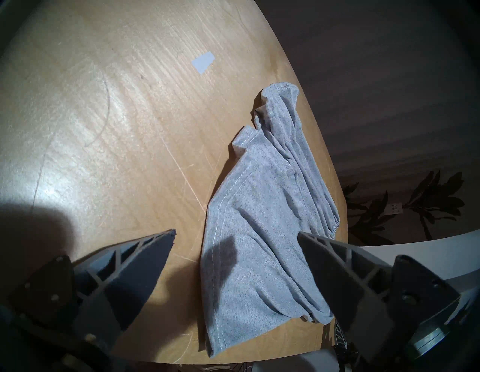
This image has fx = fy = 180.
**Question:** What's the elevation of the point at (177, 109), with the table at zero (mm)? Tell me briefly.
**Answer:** Its height is 0 millimeters.

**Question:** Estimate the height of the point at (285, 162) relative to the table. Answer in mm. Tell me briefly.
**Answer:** It's 15 millimeters up.

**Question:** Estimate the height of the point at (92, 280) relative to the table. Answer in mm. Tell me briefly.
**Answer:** It's 35 millimeters up.

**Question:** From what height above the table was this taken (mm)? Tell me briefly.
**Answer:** It's 111 millimeters up.

